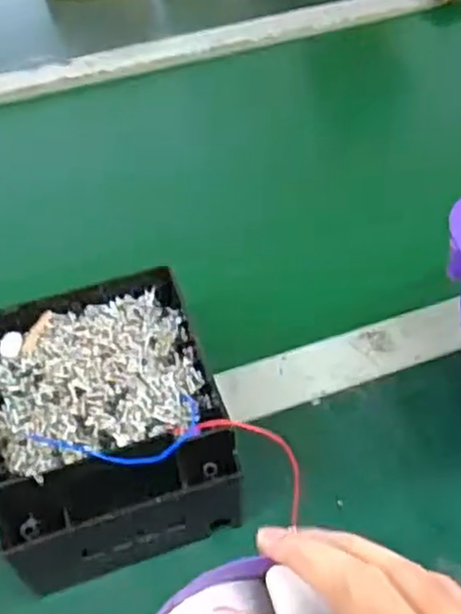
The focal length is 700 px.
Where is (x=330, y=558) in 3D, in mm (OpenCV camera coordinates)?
(35, 88, 246)

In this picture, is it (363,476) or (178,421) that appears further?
(363,476)

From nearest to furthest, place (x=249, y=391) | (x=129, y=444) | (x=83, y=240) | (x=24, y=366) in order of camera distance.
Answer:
(x=129, y=444) → (x=24, y=366) → (x=249, y=391) → (x=83, y=240)

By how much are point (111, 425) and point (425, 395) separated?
0.653 feet

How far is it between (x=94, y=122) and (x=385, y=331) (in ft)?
1.921

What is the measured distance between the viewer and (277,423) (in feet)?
1.385

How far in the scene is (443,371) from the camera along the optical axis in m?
0.444

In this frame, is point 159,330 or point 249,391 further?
point 249,391

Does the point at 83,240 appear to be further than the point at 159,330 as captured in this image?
Yes

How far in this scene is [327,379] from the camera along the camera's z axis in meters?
0.439

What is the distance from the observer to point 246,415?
1.405ft

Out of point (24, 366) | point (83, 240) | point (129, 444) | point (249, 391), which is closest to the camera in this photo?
point (129, 444)

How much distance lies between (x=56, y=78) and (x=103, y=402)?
468mm

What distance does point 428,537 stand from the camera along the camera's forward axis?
37.6 cm

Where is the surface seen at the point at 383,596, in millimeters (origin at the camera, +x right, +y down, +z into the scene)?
(51, 96, 233)

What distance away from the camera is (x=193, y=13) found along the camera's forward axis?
909 millimetres

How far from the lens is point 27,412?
1.204 ft

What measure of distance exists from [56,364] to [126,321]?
0.045 meters

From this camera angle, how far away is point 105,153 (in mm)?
934

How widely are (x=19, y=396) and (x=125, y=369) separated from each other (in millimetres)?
57

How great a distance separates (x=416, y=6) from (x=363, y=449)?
579mm

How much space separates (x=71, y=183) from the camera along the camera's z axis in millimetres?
940

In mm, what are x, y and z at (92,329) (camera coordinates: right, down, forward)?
(-77, 13, 391)
